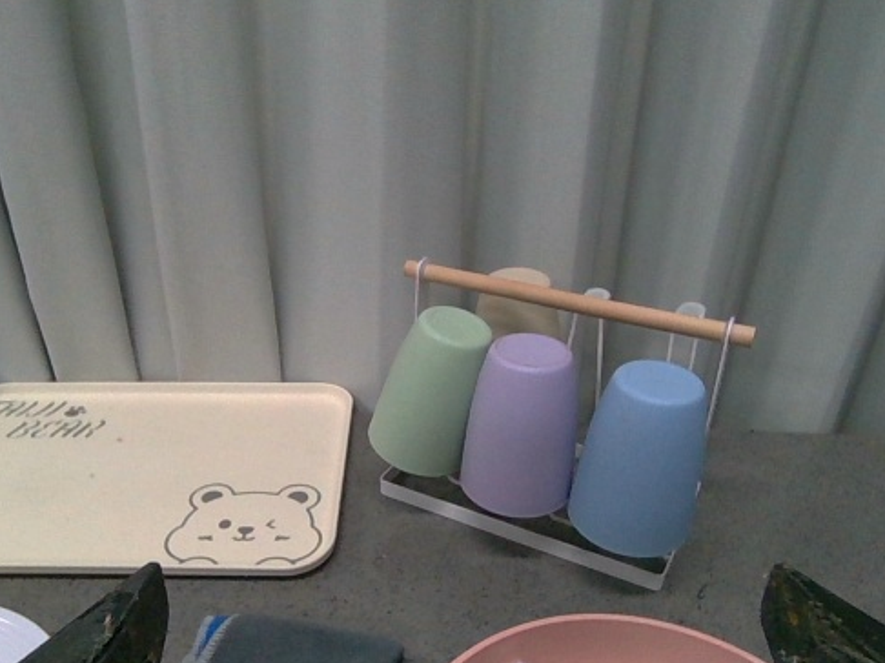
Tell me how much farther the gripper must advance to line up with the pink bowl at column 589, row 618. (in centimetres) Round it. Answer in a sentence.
Projected onto the approach axis, the distance from the fingertips to the pink bowl at column 589, row 618 comes to 17 centimetres.
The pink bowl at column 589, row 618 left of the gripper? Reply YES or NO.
NO
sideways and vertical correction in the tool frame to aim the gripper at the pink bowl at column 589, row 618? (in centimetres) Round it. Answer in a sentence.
The sideways and vertical offset from the gripper's axis to the pink bowl at column 589, row 618 is 9 centimetres right and 18 centimetres down.
